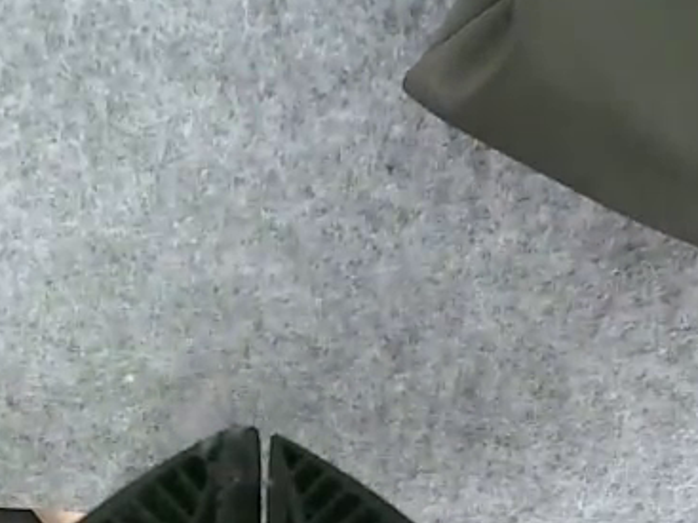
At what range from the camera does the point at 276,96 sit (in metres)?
0.196

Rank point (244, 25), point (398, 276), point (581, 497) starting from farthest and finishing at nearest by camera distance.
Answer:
point (581, 497)
point (398, 276)
point (244, 25)

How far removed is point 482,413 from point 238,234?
0.265 feet

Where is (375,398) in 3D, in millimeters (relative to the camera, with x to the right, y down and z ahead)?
(7, 36, 226)

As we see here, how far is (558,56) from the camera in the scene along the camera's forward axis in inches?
6.02

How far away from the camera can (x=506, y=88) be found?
0.515 feet

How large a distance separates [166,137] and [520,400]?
113 mm

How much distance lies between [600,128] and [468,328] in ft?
0.245

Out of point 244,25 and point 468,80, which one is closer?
point 468,80

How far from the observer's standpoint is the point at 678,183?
0.161 metres

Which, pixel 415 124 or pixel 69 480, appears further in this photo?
pixel 69 480

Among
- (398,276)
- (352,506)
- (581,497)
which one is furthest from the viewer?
(581,497)

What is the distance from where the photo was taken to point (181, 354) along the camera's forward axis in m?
0.220

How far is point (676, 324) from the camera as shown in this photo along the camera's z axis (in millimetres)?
219

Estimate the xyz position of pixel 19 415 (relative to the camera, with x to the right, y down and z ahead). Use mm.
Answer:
(-89, 41, 226)

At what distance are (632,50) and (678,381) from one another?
0.347ft

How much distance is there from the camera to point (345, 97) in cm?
19.6

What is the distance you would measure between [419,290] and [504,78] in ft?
0.233

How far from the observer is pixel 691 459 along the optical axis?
0.235 metres

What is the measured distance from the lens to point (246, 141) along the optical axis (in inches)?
7.86

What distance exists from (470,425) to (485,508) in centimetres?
2.8

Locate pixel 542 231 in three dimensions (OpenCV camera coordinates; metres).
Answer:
(0.047, -0.007, 0.209)

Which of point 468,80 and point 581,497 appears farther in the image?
point 581,497
